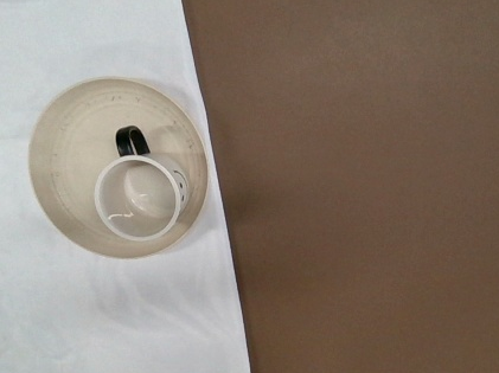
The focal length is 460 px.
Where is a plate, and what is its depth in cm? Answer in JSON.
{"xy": [72, 147], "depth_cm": 57.4}
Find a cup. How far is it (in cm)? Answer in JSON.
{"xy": [144, 186], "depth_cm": 58.3}
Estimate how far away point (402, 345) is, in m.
0.64
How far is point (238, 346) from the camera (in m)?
0.64
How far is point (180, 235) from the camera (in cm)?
59.1
